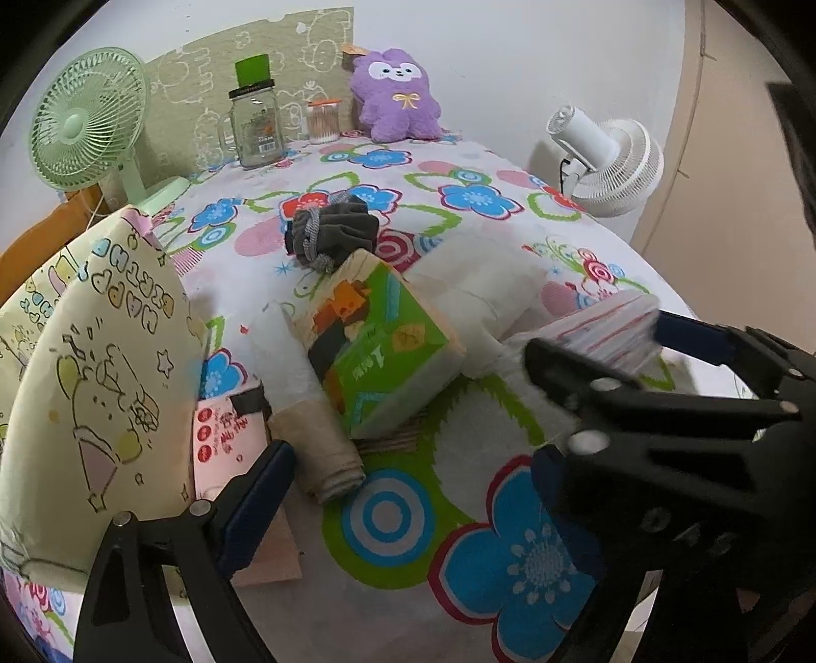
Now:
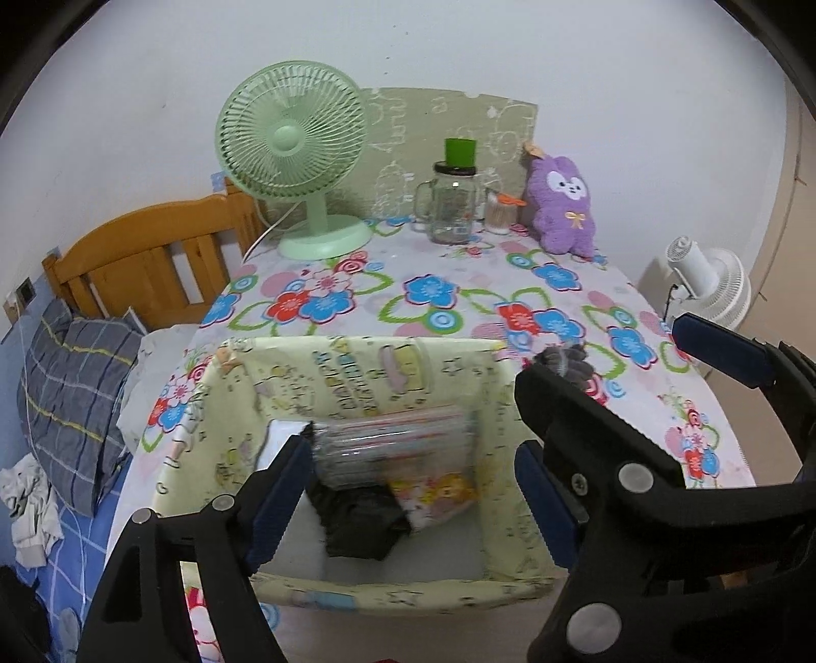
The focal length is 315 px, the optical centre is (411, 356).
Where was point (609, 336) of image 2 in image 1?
[440, 195]
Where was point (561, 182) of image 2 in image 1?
[385, 69]
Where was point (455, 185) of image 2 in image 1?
[255, 104]
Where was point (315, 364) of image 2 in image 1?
[26, 314]
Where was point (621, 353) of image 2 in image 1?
[458, 207]
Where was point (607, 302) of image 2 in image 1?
[447, 167]
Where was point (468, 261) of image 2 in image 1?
[273, 173]
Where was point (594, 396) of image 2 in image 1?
[397, 259]
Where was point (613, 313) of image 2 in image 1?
[454, 174]
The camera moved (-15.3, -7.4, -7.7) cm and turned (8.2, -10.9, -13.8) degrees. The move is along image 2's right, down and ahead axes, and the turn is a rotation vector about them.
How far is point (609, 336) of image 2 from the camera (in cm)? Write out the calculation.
Match in image 1: (440, 195)
Lens distortion: too large to triangulate
Estimated depth ≈ 36.3 cm
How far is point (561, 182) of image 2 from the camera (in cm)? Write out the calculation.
Match in image 1: (385, 69)
Lens distortion: too large to triangulate
Estimated depth ≈ 49.1 cm
